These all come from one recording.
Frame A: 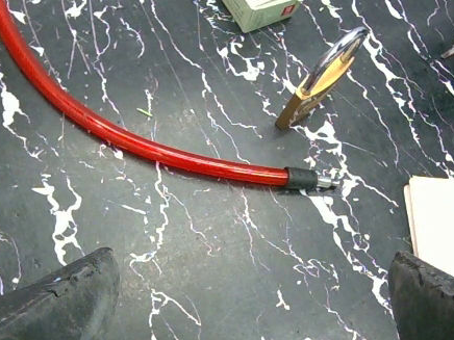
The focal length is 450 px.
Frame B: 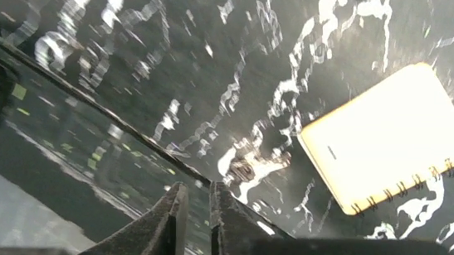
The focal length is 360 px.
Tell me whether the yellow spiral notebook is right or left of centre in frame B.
right
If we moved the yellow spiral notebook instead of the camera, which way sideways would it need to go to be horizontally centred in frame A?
left
